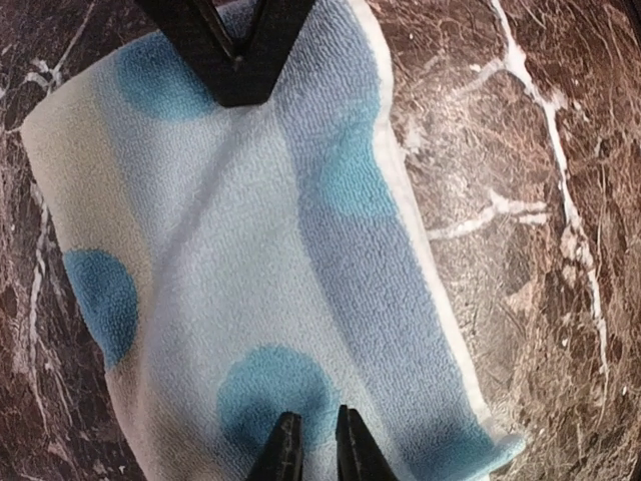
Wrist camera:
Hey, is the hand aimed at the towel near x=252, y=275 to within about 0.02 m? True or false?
false
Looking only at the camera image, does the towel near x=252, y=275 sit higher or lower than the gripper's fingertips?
higher
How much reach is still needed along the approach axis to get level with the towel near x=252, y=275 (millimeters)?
31 mm
